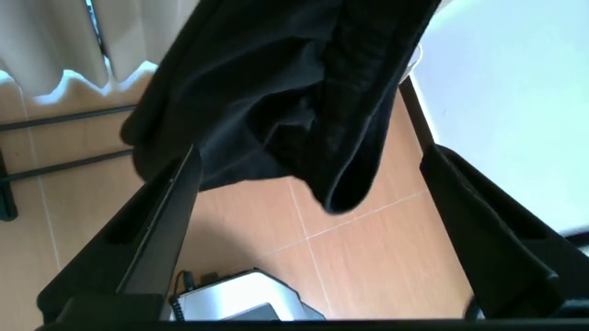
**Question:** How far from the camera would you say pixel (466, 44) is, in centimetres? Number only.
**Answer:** 132.1

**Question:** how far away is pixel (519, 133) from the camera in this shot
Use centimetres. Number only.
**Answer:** 121.8

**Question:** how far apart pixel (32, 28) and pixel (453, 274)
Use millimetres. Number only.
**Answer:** 1883

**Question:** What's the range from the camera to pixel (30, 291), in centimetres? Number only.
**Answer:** 87.3

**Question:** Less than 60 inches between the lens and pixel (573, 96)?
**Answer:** Yes.

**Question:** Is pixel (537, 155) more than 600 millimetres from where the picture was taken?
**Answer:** Yes.

